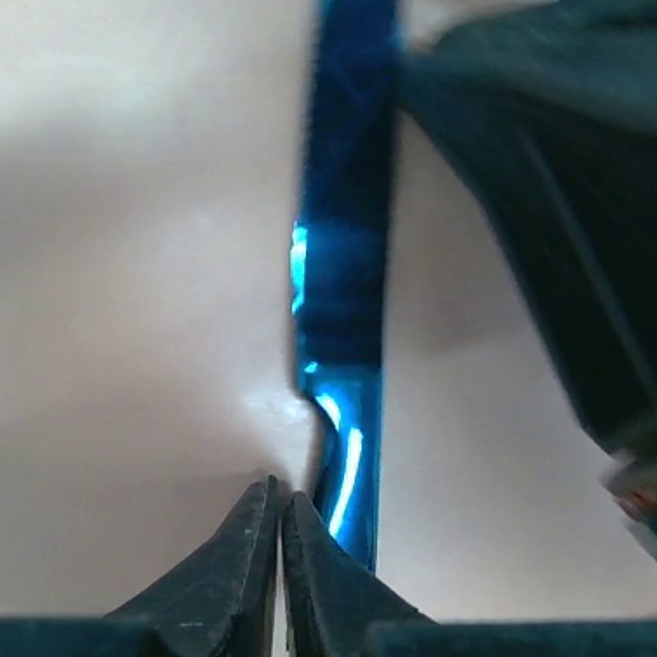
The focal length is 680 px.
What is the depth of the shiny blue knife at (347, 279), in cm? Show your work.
Real size ≈ 1.9 cm
Opposite edges: (293, 277), (383, 281)
Apparent size = √((383 − 293)² + (281 − 277)²) = 90 px
Distance from the camera = focal length × real size / apparent size = 680 × 1.9 / 90 = 14.4 cm
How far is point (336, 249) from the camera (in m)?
0.139
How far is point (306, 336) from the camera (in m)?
0.141
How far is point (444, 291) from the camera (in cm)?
14.7
